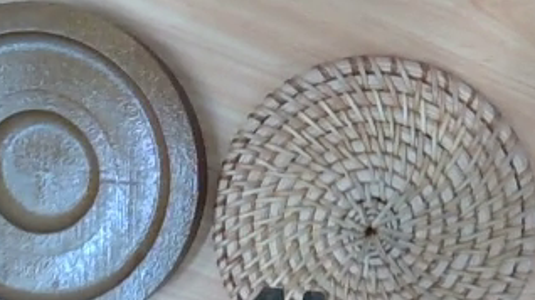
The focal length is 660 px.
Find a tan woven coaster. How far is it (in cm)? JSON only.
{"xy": [379, 182], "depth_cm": 21.3}
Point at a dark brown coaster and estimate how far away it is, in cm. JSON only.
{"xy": [42, 154], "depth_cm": 21.6}
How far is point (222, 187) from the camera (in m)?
0.218
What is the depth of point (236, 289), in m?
0.222
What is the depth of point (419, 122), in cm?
21.2
